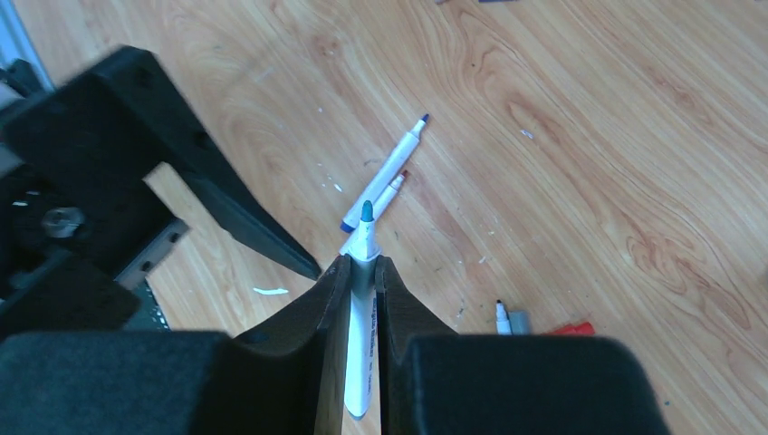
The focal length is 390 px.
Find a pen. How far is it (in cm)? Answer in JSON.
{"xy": [404, 149], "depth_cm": 30.1}
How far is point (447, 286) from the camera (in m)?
0.291
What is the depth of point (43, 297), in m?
0.157
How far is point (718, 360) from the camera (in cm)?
23.9
